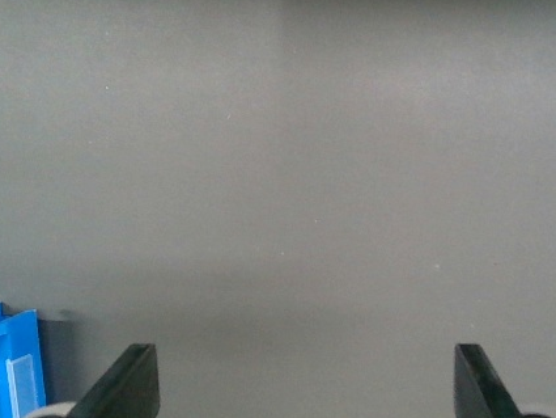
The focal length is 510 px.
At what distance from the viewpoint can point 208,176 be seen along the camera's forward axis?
63.3 cm

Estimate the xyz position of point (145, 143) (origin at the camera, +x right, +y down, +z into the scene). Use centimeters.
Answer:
(-16.2, -8.1, 63.9)

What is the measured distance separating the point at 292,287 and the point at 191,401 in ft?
0.666

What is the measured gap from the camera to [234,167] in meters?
0.626

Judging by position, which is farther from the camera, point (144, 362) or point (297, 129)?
point (297, 129)

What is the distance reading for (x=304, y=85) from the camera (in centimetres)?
59.9

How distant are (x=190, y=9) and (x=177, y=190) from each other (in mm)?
219

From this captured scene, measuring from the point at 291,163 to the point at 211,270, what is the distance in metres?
0.168

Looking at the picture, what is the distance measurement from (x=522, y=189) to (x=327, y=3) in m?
0.320

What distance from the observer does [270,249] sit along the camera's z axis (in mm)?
634

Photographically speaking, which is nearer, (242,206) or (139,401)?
(139,401)

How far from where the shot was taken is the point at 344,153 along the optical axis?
0.604 metres

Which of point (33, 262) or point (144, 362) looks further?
point (33, 262)

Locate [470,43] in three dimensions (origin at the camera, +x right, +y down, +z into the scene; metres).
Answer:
(0.224, -0.193, 0.563)

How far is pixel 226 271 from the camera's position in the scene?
0.647 m

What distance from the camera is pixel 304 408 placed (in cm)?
65.7

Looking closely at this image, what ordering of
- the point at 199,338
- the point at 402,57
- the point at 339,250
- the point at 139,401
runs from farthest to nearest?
the point at 199,338, the point at 339,250, the point at 402,57, the point at 139,401

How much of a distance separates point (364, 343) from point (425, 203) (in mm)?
191

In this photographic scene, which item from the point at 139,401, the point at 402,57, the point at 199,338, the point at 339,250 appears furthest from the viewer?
the point at 199,338

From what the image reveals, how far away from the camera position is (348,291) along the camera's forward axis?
0.627 metres

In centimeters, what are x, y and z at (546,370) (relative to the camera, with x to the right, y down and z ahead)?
(33.1, 20.0, 60.3)

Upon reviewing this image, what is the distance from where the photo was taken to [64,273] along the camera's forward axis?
680 mm

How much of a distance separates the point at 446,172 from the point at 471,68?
0.410 feet
